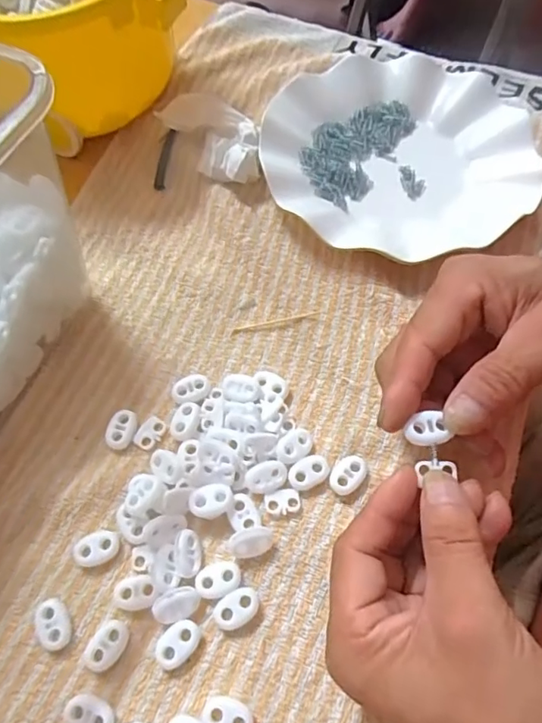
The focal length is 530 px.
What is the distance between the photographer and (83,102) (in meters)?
0.355

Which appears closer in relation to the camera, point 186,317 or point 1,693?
point 1,693

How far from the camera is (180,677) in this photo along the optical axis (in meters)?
0.244

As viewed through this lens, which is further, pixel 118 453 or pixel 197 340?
pixel 197 340

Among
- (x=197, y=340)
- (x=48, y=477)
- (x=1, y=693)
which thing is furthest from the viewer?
(x=197, y=340)

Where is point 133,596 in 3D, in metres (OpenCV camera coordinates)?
(-0.067, 0.114, 0.255)

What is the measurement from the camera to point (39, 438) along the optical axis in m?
0.291

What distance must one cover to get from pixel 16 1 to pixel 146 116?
157 millimetres

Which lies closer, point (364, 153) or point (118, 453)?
point (118, 453)

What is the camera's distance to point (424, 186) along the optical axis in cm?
36.7

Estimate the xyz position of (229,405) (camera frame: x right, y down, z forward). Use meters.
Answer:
(-0.023, 0.024, 0.294)

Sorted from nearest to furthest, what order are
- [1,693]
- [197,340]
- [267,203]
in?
1. [1,693]
2. [197,340]
3. [267,203]

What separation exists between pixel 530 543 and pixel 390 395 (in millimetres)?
172

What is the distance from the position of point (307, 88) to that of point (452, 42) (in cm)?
89.8

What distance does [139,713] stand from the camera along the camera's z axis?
23.7 centimetres

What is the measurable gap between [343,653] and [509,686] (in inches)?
2.31

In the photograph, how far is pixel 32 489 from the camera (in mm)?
279

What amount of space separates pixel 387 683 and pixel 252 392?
153mm

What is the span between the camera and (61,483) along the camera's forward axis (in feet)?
0.922

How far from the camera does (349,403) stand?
30.2cm

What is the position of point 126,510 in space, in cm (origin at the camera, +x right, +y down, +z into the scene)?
(-7.3, 7.5, 26.5)

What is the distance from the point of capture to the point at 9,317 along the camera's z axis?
25.2cm
